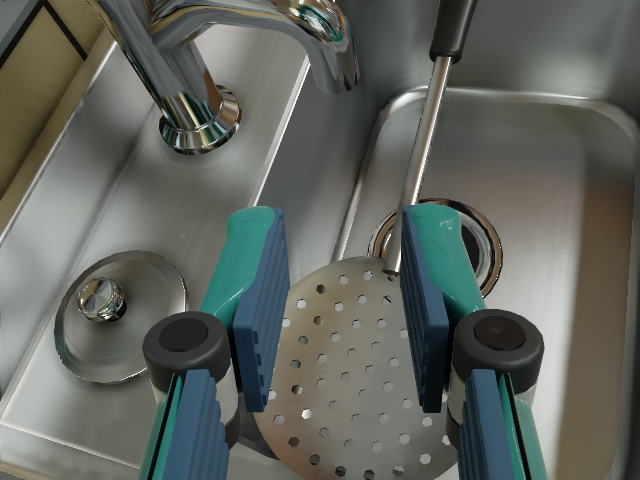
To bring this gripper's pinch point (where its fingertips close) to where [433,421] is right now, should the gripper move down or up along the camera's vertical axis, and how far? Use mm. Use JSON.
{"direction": "down", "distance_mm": 63}

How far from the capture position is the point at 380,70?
44.4cm

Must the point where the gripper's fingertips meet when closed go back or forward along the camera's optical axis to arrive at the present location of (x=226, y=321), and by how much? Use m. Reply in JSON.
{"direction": "back", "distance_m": 0.024}

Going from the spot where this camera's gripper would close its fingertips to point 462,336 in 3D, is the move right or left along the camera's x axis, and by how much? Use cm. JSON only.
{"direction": "right", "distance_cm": 1.9}

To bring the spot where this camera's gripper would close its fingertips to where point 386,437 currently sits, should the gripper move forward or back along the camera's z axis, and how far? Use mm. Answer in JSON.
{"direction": "forward", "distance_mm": 100}

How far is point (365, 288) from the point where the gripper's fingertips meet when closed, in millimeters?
137

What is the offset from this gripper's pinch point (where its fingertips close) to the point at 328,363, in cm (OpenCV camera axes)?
(-0.2, 4.5, 12.3)

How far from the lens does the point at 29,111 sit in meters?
0.283

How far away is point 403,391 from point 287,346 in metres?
0.055

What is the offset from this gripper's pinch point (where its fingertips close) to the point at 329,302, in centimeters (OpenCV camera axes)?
(-0.1, 1.9, 13.6)

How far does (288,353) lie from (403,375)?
0.052m

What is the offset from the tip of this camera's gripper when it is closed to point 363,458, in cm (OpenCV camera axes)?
(1.2, 7.8, 9.7)

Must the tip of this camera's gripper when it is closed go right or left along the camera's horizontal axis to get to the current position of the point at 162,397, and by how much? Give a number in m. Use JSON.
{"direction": "left", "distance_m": 0.033}

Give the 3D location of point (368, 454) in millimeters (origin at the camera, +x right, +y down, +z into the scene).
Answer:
(19, 86, 234)

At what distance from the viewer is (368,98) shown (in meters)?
0.445

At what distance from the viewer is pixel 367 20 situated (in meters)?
0.408

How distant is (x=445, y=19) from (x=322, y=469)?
242mm

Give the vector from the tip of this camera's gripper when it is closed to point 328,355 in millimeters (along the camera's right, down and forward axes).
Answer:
(-2, 42, 125)

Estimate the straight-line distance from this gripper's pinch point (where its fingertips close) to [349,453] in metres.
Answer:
0.126

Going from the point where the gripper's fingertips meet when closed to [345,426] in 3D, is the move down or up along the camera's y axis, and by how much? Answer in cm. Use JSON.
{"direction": "down", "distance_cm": 6.8}
